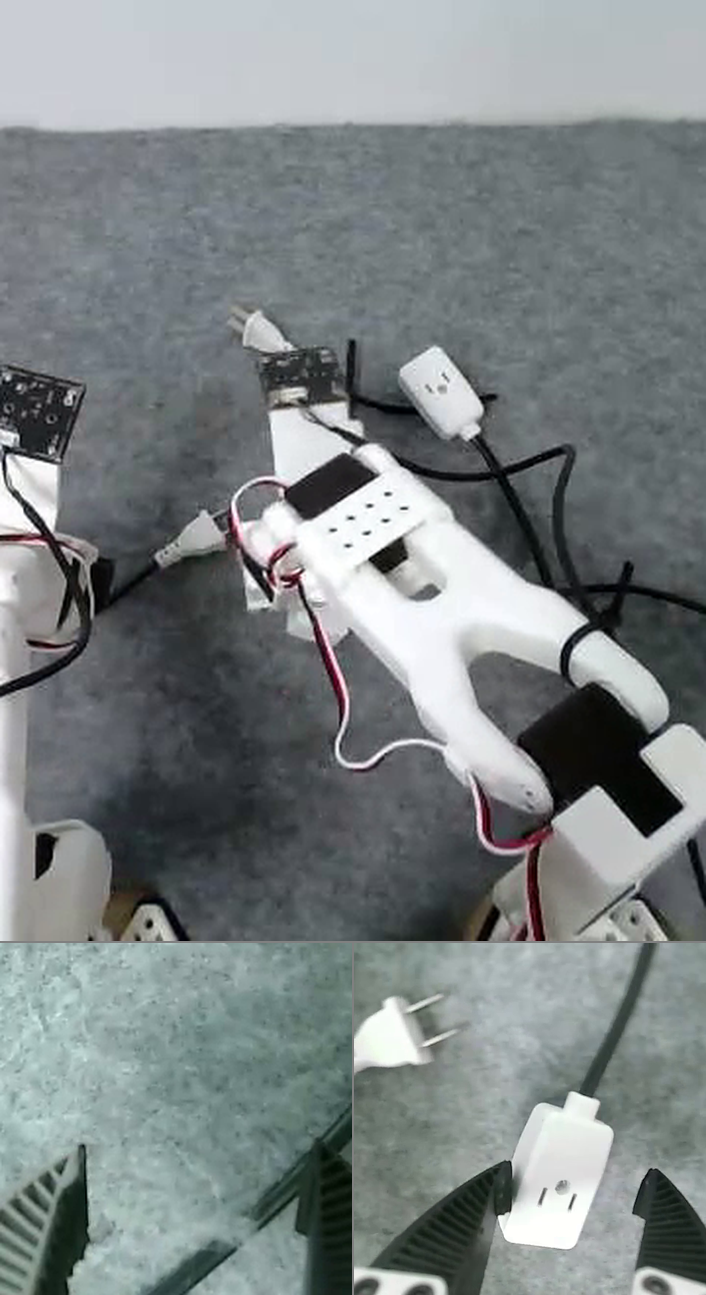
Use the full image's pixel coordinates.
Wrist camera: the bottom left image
<question>Point (62, 1064): how much farther than point (333, 1161)? (Unit: cm) Format: JSON</question>
<answer>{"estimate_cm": 4.6}</answer>
<question>Point (68, 1054): how much farther than point (45, 1288)? (Unit: cm) Format: JSON</question>
<answer>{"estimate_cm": 6.8}</answer>
<question>Can you tell how far point (35, 1141) is from the camera? (Unit: cm) Format: JSON</question>
<answer>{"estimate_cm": 16.4}</answer>
<question>Roughly how far is point (333, 1161) from point (45, 1288) in the actual scene? (Unit: cm) Format: JSON</question>
<answer>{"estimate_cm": 5.5}</answer>
<question>How far away from the viewer does point (107, 991) sit? (Unit: cm) Format: JSON</question>
<answer>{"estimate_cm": 16.0}</answer>
<question>How far does point (341, 1074) lie from the point of view of this shot? (Unit: cm) Format: JSON</question>
<answer>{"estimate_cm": 15.3}</answer>
